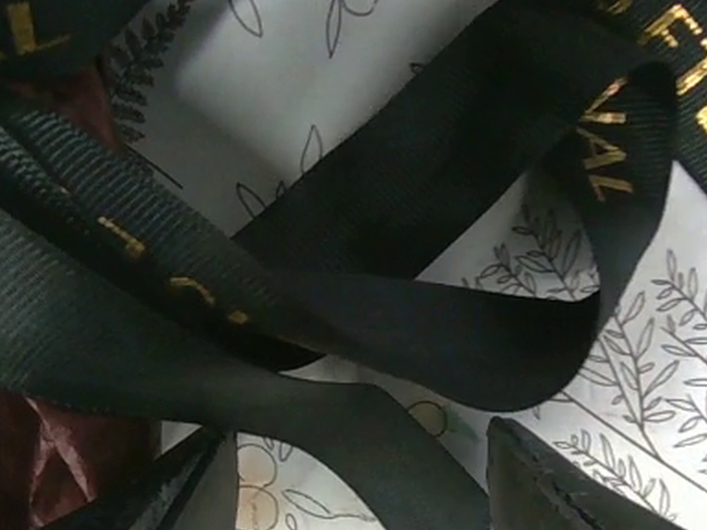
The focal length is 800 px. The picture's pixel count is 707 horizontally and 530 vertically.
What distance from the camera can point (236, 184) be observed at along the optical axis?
0.507 feet

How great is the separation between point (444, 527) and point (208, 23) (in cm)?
10.6

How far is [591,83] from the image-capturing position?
125 mm

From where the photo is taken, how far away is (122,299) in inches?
3.68

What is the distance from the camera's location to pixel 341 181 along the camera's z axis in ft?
0.434

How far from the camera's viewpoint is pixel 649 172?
14.0 centimetres

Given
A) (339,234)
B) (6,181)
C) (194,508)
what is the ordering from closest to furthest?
(6,181)
(194,508)
(339,234)

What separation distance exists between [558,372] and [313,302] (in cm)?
4.0

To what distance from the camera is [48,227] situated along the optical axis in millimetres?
93

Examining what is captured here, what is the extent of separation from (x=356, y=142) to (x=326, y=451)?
54mm

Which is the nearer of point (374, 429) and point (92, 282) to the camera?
point (92, 282)

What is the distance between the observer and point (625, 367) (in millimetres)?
149

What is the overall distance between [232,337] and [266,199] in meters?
0.054

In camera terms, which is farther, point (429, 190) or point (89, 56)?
point (429, 190)

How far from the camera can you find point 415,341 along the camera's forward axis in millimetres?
113

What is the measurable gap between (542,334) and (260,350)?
4.3 centimetres

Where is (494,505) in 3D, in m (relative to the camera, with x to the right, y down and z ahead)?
(0.026, 0.044, 0.143)

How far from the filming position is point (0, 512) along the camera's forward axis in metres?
0.123

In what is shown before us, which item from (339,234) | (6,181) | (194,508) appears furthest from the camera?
(339,234)

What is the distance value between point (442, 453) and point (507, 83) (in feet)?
0.229

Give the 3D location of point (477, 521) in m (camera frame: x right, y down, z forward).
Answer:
(0.025, 0.051, 0.154)

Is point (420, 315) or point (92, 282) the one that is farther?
point (420, 315)

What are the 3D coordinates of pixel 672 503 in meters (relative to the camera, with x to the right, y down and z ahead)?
(0.063, 0.047, 0.150)
